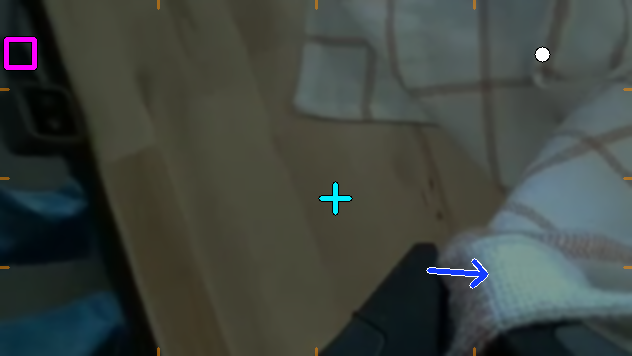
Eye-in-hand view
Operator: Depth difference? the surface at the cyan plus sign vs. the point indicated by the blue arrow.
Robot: ~0.307 m
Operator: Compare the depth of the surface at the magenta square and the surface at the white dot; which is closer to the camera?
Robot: The surface at the white dot
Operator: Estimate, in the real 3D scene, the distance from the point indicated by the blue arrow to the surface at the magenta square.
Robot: ~0.447 m
